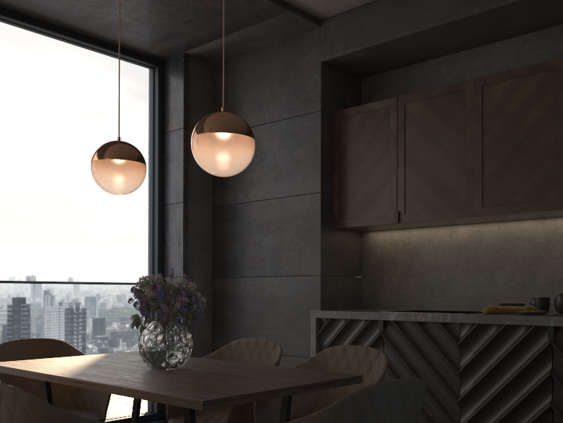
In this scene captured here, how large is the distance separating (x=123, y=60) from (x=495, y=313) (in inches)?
137

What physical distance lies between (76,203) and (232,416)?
2597mm

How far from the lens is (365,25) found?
4522 millimetres

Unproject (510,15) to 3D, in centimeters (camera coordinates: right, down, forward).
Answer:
(138, -118, 396)

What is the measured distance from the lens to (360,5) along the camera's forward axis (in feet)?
15.0

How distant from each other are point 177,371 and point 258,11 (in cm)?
291

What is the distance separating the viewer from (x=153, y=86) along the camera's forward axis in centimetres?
548

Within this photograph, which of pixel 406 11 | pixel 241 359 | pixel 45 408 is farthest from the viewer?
pixel 406 11

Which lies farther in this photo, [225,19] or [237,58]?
[237,58]

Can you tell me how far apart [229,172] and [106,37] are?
3137 mm

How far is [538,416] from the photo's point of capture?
3.28m

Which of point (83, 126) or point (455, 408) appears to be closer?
point (455, 408)

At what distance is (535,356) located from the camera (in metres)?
3.33

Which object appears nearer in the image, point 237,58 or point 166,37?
point 166,37

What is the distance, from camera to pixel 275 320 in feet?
15.9

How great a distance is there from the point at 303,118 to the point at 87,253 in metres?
1.91

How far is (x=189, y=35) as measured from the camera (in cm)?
501

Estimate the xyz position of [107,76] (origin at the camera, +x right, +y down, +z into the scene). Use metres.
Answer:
(-1.34, -1.04, 5.17)

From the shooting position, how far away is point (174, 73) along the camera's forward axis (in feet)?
17.8

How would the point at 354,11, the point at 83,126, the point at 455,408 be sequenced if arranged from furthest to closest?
the point at 83,126 > the point at 354,11 > the point at 455,408

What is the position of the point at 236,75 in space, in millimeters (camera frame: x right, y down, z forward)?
(-361, -1099, 5397)

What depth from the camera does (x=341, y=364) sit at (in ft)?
9.45

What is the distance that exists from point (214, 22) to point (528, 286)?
2852 millimetres
